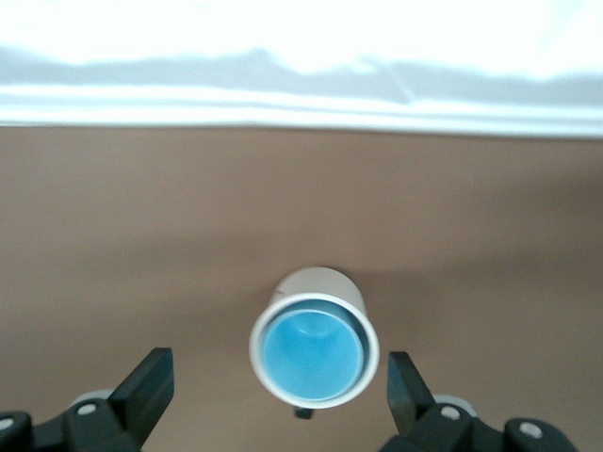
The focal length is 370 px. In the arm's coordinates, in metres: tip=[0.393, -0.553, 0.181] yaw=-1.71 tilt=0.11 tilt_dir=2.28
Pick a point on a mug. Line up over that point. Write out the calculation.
Mug: pixel (317, 283)
Spot straight below the gripper: (300, 292)
Offset right in the picture ≈ 0.012 m
Offset up in the picture ≈ 0.002 m
Picture right, in the arm's axes = (cos(yaw), sin(yaw)) = (cos(-1.71), sin(-1.71)) = (-0.139, -0.990)
Picture up, in the arm's axes = (-sin(yaw), cos(yaw)) = (0.990, -0.139)
Move = offset right * picture right + offset up * picture up = 0.012 * (-0.139, -0.990) + 0.002 * (0.990, -0.139) = (0.000, -0.012) m
Target = tip + move = (0.393, -0.553) + (0.000, -0.012) = (0.393, -0.565) m
Distance to move = sqrt(0.000^2 + (-0.012)^2) = 0.012 m
Lined up to begin with (within 0.02 m)? 0.012 < 0.02, so yes
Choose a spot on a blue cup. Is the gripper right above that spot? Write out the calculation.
Blue cup: pixel (313, 356)
Spot straight below the gripper: (300, 292)
Offset right in the picture ≈ 0.008 m
Offset up in the picture ≈ -0.062 m
Picture right, in the arm's axes = (cos(yaw), sin(yaw)) = (cos(-1.71), sin(-1.71)) = (-0.139, -0.990)
Picture up, in the arm's axes = (-sin(yaw), cos(yaw)) = (0.990, -0.139)
Move = offset right * picture right + offset up * picture up = 0.008 * (-0.139, -0.990) + (-0.062) * (0.990, -0.139) = (-0.062, 0.001) m
Target = tip + move = (0.393, -0.553) + (-0.062, 0.001) = (0.331, -0.552) m
Distance to move = sqrt((-0.062)^2 + 0.001^2) = 0.062 m
Lined up (within 0.02 m)? 0.062 >= 0.02, so no
